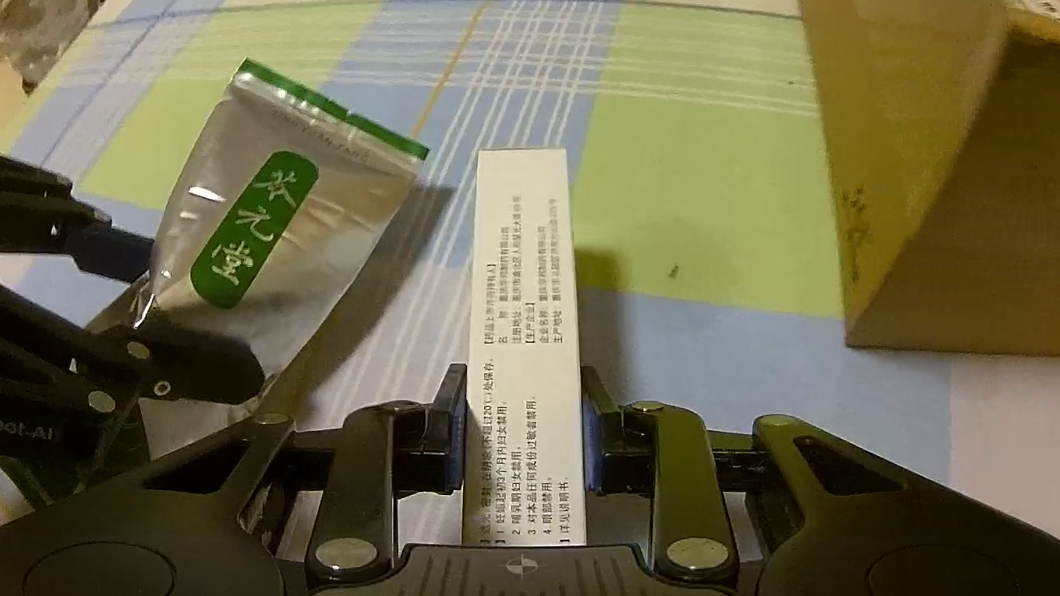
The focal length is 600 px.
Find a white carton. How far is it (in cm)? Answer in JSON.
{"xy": [524, 451], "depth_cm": 11.6}
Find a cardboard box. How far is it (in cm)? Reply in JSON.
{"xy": [996, 140], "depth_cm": 9.5}
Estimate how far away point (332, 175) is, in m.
0.202
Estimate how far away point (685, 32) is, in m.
0.282
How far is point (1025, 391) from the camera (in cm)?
15.3
